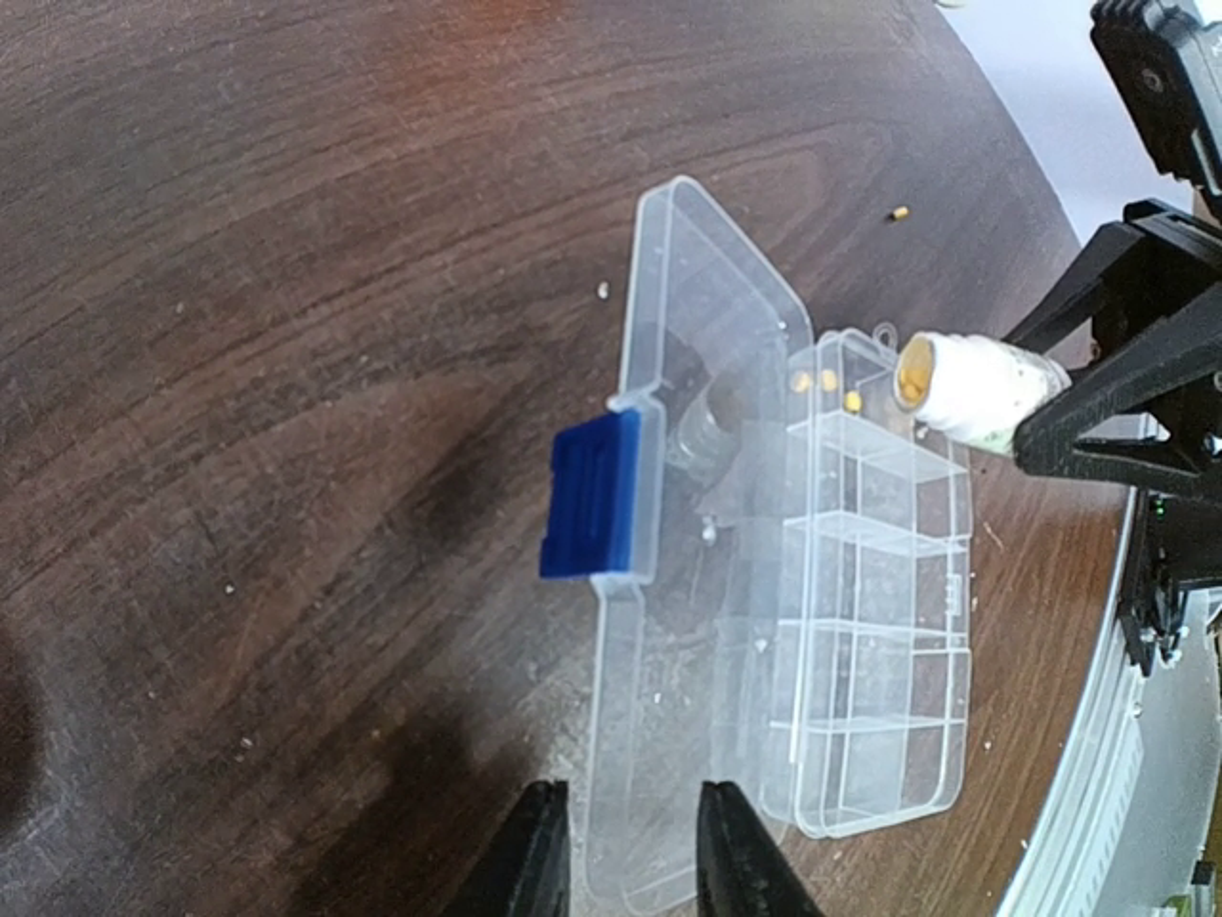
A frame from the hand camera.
### A helper must lay a rope straight from the camera to one object. Which requires the longest rope, the white bottle near (974, 386) or the blue rectangular latch near (587, 543)?
the white bottle

### Is the list [the white bottle near (974, 386), the blue rectangular latch near (587, 543)] already sorted by image x from smallest to largest, with x growing rightward?
no

### Suppose the blue rectangular latch near (587, 543) is pushed on its left side, camera view. Does it slide toward the white bottle near (974, 386)?
yes

### If a flash went off at the camera, which object would its light reach last, the blue rectangular latch near (587, 543) or the white bottle near (974, 386)?
the white bottle

### If the gripper ignored the item closer to the image's top edge, which of the blue rectangular latch near (587, 543) or the white bottle near (974, 386) would it pick?
the blue rectangular latch

